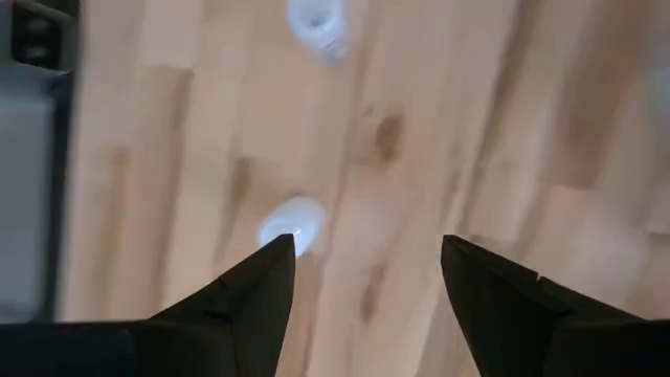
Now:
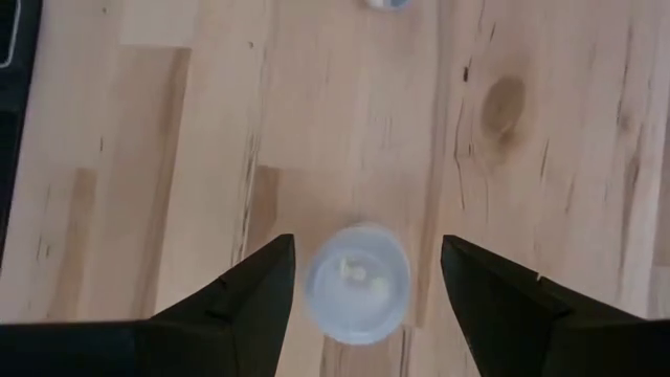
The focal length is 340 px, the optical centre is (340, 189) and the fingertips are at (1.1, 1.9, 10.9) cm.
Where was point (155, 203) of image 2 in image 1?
[170, 177]
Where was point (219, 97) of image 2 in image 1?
[212, 108]
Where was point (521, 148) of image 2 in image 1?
[395, 161]
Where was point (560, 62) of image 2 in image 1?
[423, 111]
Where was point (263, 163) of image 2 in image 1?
[241, 155]
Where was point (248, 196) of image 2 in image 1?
[230, 175]
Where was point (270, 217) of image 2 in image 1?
[244, 189]
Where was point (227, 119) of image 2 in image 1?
[218, 124]
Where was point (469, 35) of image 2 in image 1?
[375, 86]
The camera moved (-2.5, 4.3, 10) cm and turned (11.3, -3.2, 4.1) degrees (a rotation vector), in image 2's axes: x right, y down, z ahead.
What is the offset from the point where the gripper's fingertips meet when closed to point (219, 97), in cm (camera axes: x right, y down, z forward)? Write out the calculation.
Match in image 1: (212, 108)
Lens distortion: small
Without the rotation = (212, 108) rotated by (-11.3, 3.2, -4.1) degrees = (233, 186)
Parallax in y = 186 − 97 = 89 px
Pixels from centre = 186 − 189 = -3 px
Depth = (focal length × move down − pixels from centre × move ahead) ÷ parallax = (340 × 4.3 − (-3) × 10) ÷ 89 = (1462 − (-30)) ÷ 89 = 1492 ÷ 89 = 16.8 cm
Right of the camera = (x − centre x) × depth ÷ focal length = (219 − 340) × 16.8 ÷ 340 = -6.0 cm
Down from the camera = (y − centre y) × depth ÷ focal length = (97 − 189) × 16.8 ÷ 340 = -4.5 cm
From the fingertips = (right, down, depth) − fingertips = (-6.0, -4.5, 16.8) − (1.1, 1.9, 10.9) = (-7.1, -6.4, 5.9) cm
If I closed now, would that point be between the fingertips? no
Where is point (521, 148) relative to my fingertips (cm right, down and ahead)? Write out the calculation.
Match in image 1: (395, 161)
Lens distortion: small
Without the rotation = (395, 161) rotated by (-11.3, 3.2, -4.1) degrees = (415, 224)
Parallax in x = 415 − 521 = -106 px
Pixels from centre = 415 − 340 = 75 px
Depth = (focal length × move right − pixels from centre × move ahead) ÷ parallax = (340 × (-2.5) − 75 × 10) ÷ (-106) = (-850 − 750) ÷ (-106) = -1600 ÷ (-106) = 15.1 cm
Right of the camera = (x − centre x) × depth ÷ focal length = (521 − 340) × 15.1 ÷ 340 = 8.0 cm
Down from the camera = (y − centre y) × depth ÷ focal length = (148 − 189) × 15.1 ÷ 340 = -1.8 cm
From the fingertips = (right, down, depth) − fingertips = (8.0, -1.8, 15.1) − (1.1, 1.9, 10.9) = (6.9, -3.7, 4.2) cm
If I closed now, would that point be between the fingertips? no
